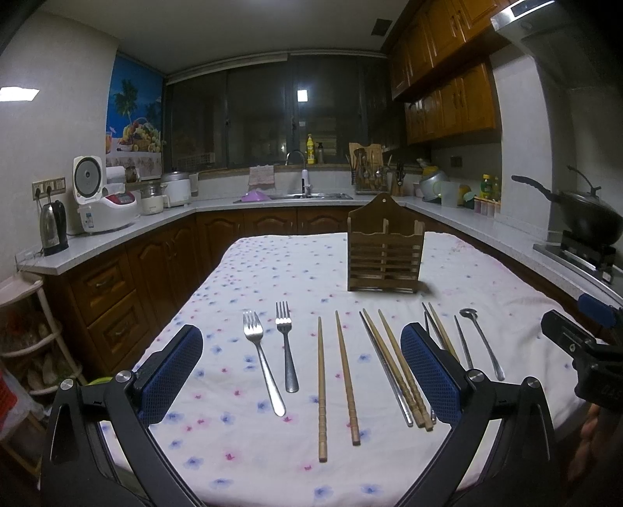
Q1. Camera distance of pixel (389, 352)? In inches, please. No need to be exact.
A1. 11

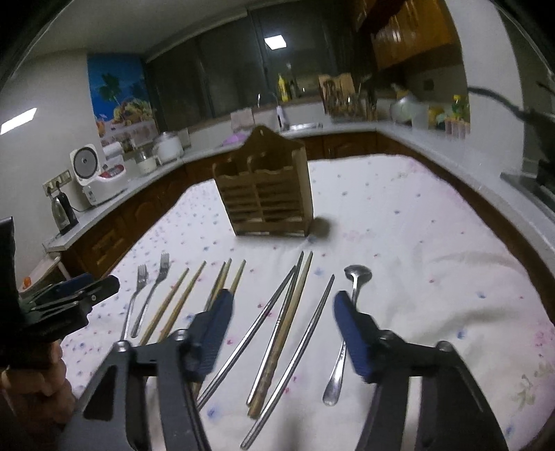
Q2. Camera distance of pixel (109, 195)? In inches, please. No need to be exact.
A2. 38

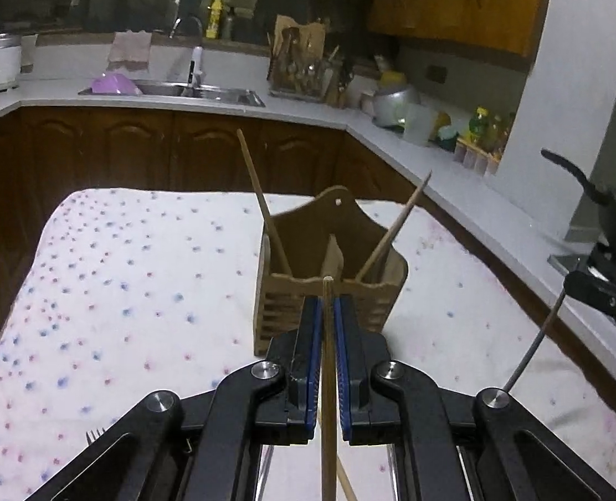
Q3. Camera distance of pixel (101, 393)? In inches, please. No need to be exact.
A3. 11

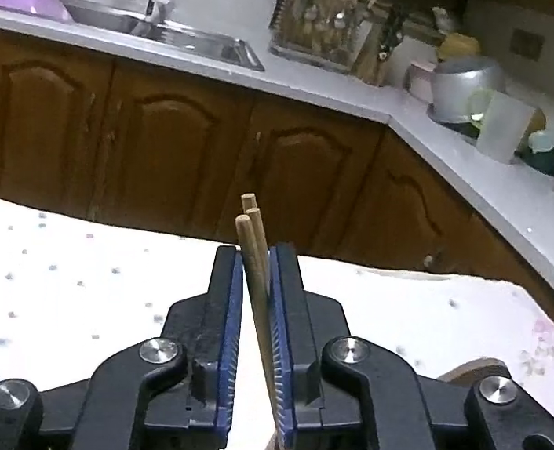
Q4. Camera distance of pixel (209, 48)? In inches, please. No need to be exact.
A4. 50

